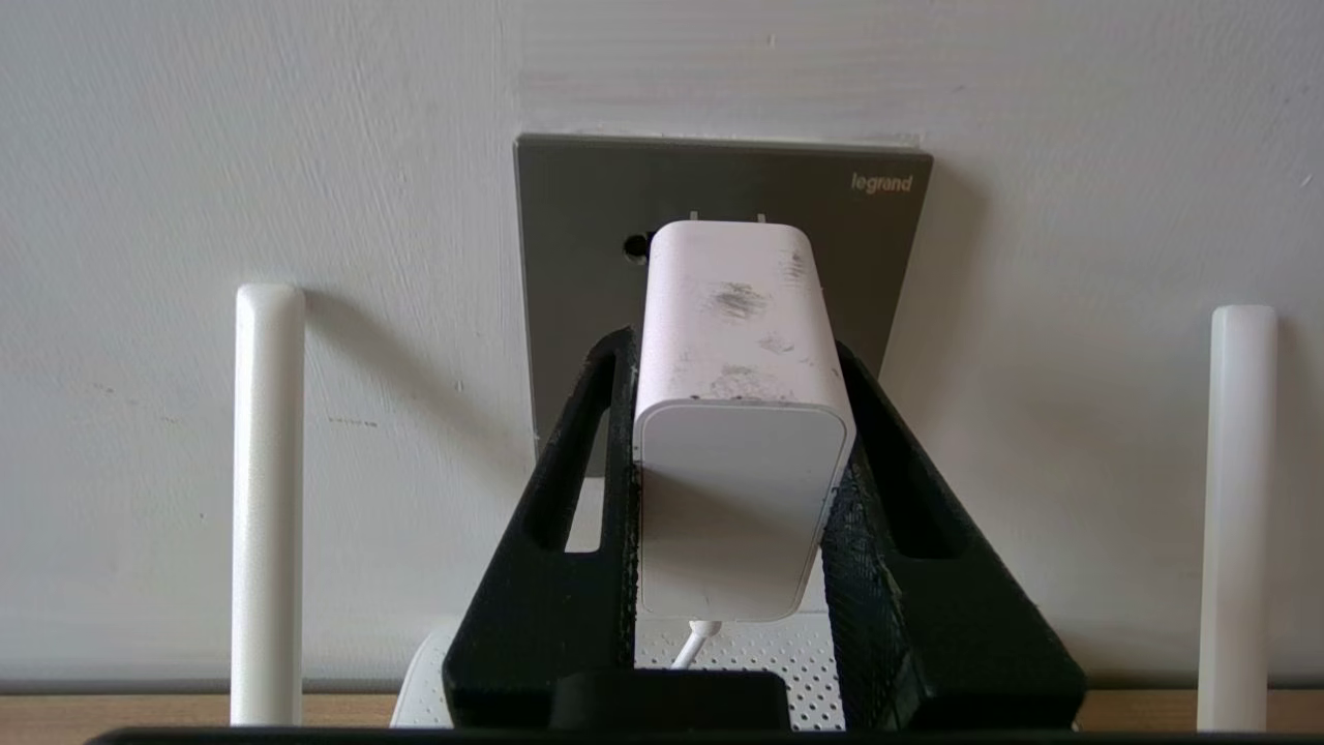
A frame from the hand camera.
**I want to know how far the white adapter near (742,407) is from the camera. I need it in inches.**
Approximately 3.6 inches.

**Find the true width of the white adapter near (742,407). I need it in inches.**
That'd be about 1.2 inches.

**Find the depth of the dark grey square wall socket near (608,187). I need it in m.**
Its depth is about 0.141 meters.

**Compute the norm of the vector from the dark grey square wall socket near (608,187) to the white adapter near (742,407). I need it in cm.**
About 6.9 centimeters apart.

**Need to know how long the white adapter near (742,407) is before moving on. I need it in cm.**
I'd put the white adapter near (742,407) at 7.3 centimeters.

